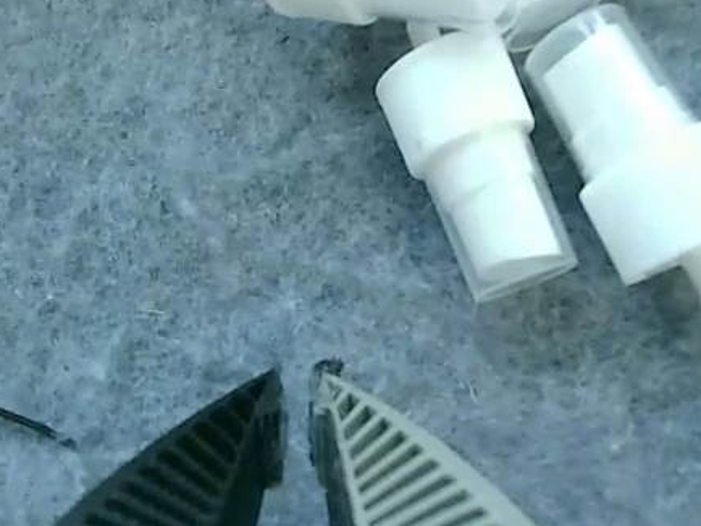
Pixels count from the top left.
Looking at the spray tops at <480, 165> and the spot at pixel <49, 470>, the one further back is the spot at pixel <49, 470>.
The range from the camera to the spot at pixel <474, 381> is 12.2 centimetres.
Of the spot at pixel <142, 50> and the spot at pixel <659, 386>, the one with the larger depth is the spot at pixel <142, 50>.
Seen from the camera, the spot at pixel <595, 129> lies at a depth of 10.7 centimetres.
The spot at pixel <632, 320> appears at a camera distance of 11.8 centimetres.
From the lens, the spot at pixel <567, 158> is about 12.2 centimetres away.
